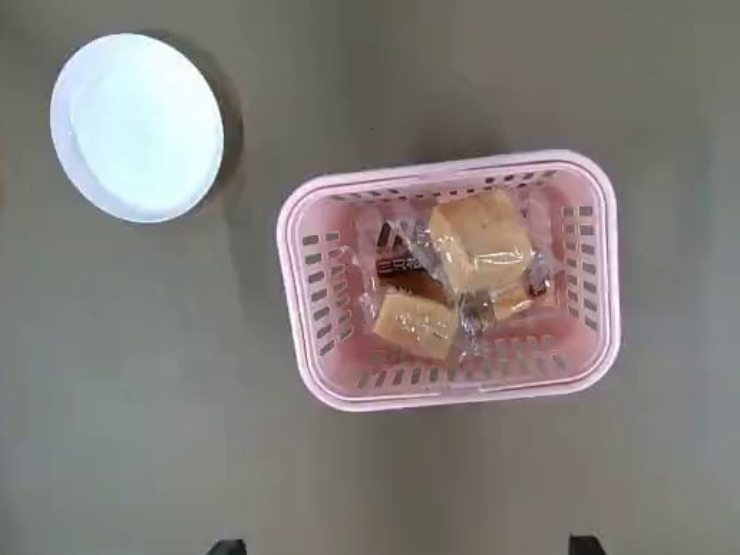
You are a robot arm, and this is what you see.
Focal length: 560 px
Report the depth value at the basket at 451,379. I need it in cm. 51.1cm, roughly.
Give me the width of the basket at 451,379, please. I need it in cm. Probably around 19.5cm.
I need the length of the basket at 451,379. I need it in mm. I'd put the basket at 451,379 at 277mm.
